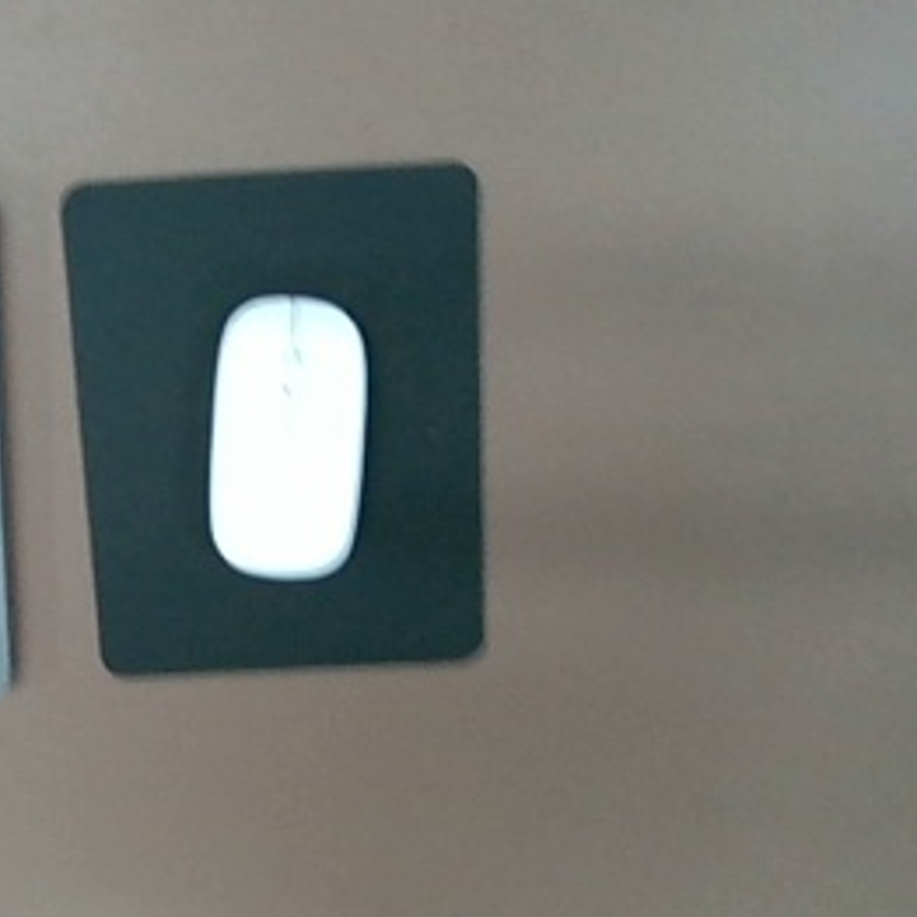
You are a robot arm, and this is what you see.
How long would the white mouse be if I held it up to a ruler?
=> Roughly 0.114 m.
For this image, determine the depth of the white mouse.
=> Roughly 0.525 m.
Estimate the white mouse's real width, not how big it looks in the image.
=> I'd estimate 0.059 m.
